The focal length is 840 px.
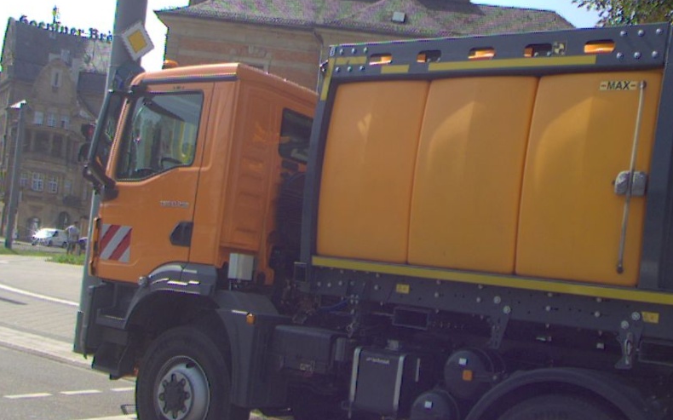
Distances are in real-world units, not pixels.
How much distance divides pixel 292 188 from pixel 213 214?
0.68 metres

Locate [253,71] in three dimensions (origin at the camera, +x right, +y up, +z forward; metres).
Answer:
(-0.64, 1.02, 6.67)

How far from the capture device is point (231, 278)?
6.24 meters

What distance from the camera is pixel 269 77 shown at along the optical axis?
6.83m

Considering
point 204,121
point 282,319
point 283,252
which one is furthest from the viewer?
point 283,252

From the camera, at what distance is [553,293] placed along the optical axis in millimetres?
4771

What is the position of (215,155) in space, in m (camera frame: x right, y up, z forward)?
(-0.91, 0.39, 6.47)

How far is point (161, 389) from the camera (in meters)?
6.45

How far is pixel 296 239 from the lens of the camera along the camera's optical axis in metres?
6.62

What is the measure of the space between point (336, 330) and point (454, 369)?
0.91 meters

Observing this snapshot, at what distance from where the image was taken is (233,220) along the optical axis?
6.47 meters

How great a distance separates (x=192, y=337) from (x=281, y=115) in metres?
1.86

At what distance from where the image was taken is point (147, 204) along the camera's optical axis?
6.83 meters

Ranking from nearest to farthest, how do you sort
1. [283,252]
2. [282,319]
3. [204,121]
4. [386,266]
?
1. [386,266]
2. [282,319]
3. [204,121]
4. [283,252]

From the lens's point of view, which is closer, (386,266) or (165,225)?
(386,266)

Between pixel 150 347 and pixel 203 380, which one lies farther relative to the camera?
pixel 150 347

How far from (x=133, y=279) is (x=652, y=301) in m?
4.15

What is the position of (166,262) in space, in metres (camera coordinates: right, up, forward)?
(-1.33, -0.41, 6.66)

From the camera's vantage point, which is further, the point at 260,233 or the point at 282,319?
the point at 260,233

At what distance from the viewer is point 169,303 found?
6934 millimetres

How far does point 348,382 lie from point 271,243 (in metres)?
1.32

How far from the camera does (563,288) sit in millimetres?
4648

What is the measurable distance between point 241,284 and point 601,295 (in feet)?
9.20
